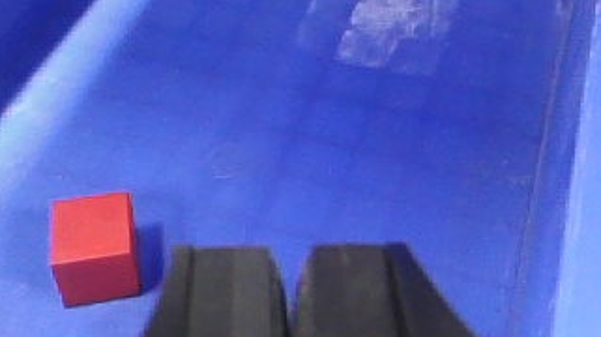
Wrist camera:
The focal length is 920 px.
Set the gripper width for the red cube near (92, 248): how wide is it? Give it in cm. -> 3.6 centimeters
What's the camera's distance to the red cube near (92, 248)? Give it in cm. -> 40.3 centimeters
